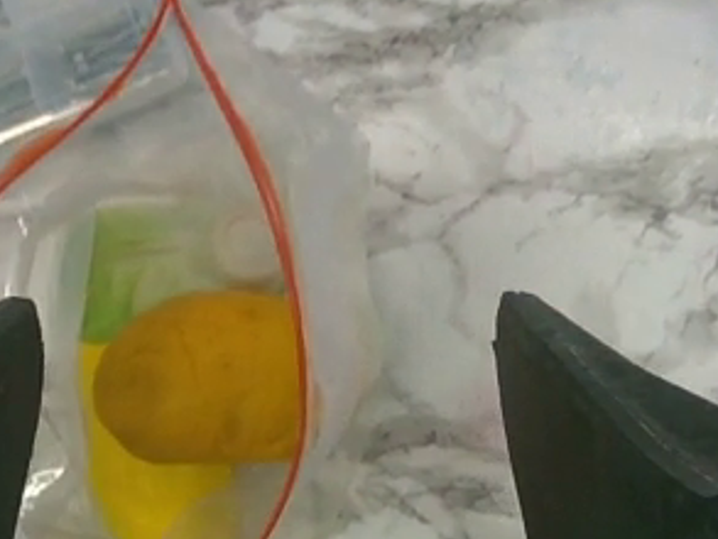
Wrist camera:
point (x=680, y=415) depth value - 0.097 metres
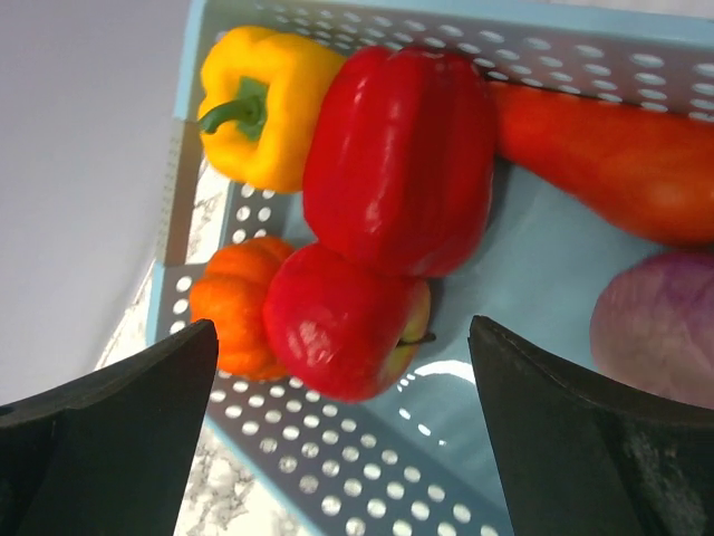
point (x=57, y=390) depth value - 0.087 metres
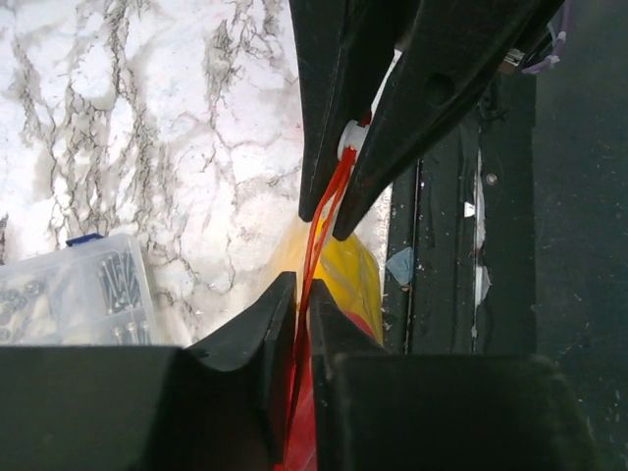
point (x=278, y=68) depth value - 0.424 metres
